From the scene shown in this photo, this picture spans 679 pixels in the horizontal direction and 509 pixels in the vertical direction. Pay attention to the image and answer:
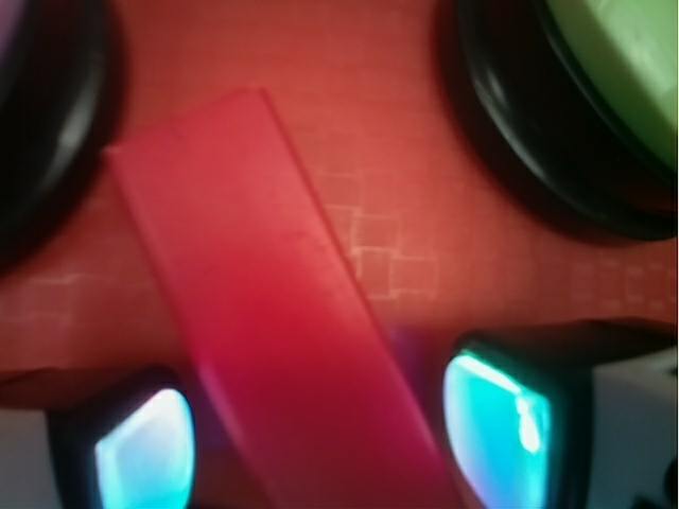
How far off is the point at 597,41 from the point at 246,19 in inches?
2.69

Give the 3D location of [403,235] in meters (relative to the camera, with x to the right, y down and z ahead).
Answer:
(0.017, -0.005, 0.074)

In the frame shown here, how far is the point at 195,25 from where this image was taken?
74 millimetres

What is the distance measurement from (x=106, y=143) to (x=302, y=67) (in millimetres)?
44

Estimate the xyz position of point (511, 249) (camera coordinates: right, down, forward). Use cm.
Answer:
(4.2, -0.2, 7.7)

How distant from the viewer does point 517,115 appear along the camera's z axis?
6.3 centimetres

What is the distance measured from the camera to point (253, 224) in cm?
5.6

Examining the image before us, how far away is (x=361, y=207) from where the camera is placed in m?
0.074

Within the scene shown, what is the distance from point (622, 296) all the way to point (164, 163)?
104 millimetres

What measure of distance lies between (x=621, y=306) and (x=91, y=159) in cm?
12.2

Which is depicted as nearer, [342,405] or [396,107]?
[342,405]

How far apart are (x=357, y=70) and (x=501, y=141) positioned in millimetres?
35

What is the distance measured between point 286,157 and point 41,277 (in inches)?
2.18

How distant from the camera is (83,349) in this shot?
6.6cm

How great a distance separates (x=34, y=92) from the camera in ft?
0.166

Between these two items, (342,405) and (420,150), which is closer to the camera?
(342,405)

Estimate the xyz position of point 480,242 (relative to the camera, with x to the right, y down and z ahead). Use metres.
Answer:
(0.035, -0.004, 0.076)

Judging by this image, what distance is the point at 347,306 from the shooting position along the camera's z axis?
5.7 centimetres

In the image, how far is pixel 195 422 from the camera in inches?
2.65

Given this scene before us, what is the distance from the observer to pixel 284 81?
2.94 inches
